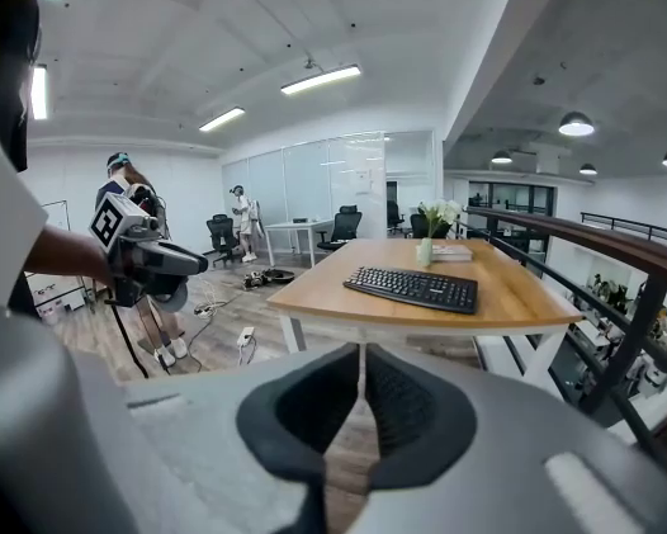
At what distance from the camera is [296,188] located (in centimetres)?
397.7

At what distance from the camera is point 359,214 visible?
308.1 cm

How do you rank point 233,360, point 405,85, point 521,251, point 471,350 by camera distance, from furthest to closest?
1. point 405,85
2. point 233,360
3. point 471,350
4. point 521,251

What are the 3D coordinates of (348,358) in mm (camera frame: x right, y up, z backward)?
(7, -49, -98)

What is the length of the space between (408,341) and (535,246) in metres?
5.908

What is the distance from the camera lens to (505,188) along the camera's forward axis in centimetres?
418.6

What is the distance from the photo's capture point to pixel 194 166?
13.320 feet

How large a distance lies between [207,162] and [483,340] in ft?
21.245

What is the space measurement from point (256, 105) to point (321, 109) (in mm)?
1462

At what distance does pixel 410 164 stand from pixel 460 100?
1.830 meters

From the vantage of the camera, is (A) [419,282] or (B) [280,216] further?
(B) [280,216]

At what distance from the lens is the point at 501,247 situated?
1029 millimetres

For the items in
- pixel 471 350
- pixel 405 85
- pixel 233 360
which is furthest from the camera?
pixel 405 85

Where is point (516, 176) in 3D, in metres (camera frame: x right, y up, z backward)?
(5.334, 2.594, -3.706)

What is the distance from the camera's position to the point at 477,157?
12.898 ft

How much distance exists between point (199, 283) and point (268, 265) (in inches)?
48.57

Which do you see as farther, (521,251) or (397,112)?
(397,112)

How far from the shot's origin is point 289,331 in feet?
2.322

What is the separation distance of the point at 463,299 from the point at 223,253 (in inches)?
175.49

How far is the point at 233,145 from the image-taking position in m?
4.298

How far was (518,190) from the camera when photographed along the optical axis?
4000 mm

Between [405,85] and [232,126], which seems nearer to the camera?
[405,85]

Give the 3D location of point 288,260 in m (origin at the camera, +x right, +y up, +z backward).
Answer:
(-0.887, 0.119, -3.776)
